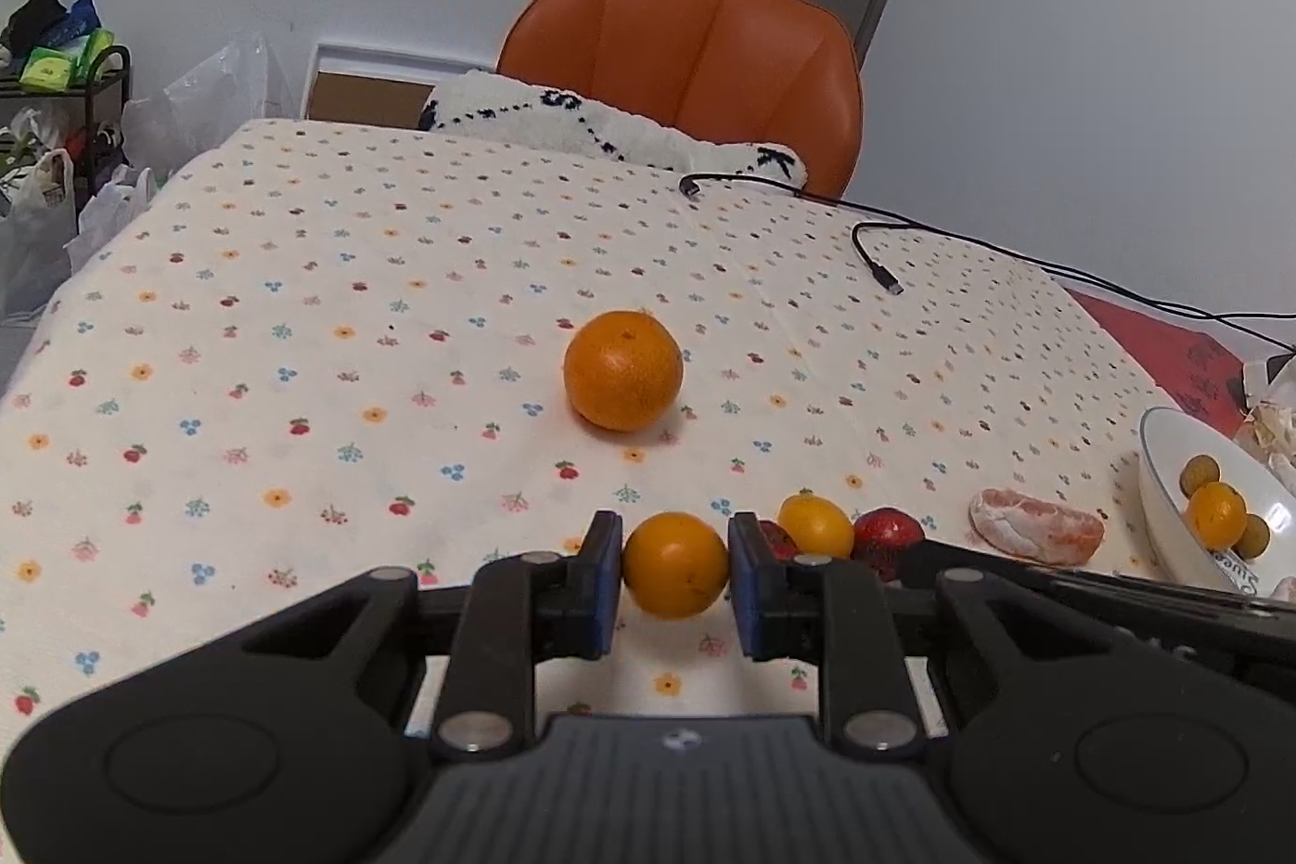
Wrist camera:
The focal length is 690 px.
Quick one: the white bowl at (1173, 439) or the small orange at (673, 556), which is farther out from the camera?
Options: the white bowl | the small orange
the white bowl
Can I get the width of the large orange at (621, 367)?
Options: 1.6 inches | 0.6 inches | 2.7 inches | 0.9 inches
1.6 inches
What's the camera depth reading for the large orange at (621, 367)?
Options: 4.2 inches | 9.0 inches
9.0 inches
